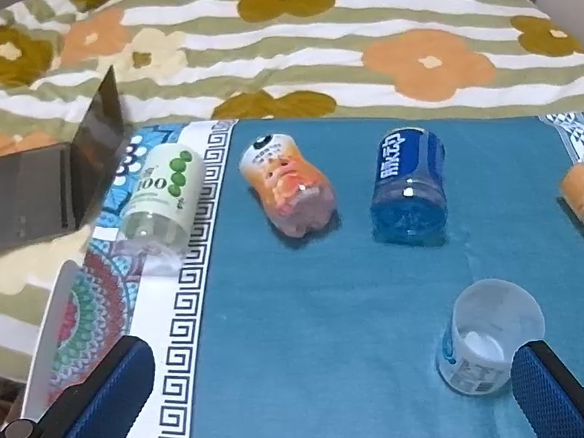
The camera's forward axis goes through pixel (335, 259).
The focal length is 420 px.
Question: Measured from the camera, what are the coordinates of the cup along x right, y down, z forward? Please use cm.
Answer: (11.8, 9.1, 29.7)

